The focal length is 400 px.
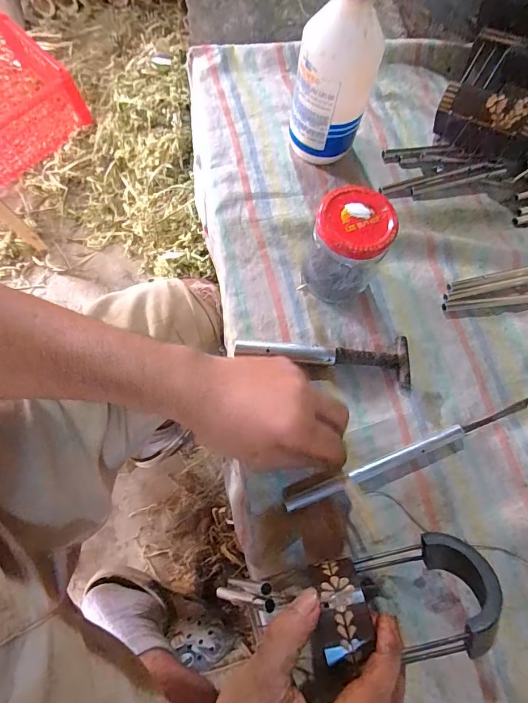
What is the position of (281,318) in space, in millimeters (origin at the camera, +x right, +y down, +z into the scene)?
(17, -32, 385)

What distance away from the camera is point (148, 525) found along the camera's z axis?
810 millimetres

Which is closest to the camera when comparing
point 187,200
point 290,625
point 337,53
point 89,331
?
point 290,625

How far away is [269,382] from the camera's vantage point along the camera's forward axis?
0.281 meters

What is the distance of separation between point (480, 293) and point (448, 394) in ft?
0.367

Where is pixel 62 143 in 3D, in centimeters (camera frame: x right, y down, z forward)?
(-52.6, -54.4, 104.8)

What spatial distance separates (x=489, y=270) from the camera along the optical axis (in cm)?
40.9

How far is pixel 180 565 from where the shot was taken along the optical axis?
76.6 centimetres

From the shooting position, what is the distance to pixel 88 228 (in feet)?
3.347

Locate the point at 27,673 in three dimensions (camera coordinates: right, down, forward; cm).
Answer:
(-19.9, 27.1, 33.8)

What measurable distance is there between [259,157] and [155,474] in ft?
2.149

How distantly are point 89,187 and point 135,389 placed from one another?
941mm

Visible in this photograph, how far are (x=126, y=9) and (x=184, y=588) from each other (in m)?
1.606

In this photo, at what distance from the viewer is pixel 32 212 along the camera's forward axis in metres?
1.029

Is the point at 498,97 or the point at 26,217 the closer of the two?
the point at 498,97

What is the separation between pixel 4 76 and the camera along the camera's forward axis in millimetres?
1128

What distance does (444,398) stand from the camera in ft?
1.206

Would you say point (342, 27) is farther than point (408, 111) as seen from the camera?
No

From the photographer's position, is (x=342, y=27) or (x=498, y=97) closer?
(x=342, y=27)

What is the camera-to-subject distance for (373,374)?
1.206 ft

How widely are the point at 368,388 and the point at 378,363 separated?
0.082 ft

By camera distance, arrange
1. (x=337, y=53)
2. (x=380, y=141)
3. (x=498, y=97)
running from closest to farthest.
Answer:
1. (x=337, y=53)
2. (x=498, y=97)
3. (x=380, y=141)

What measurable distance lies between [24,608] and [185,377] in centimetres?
24.8
